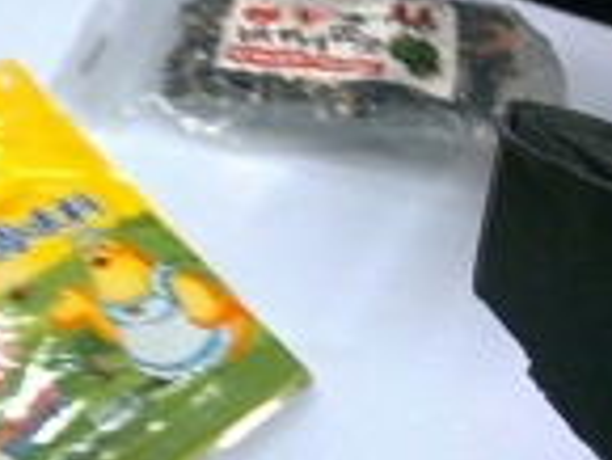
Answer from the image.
Of pixel <137, 411> and pixel <44, 213>, the camera is farther from pixel <44, 213>.
The depth of pixel <213, 52> is 18.6 inches.
The z-distance from the camera to pixel <187, 284> is 13.8 inches.
Relative to the camera, pixel <242, 411> sits at a depth of 12.7 inches.
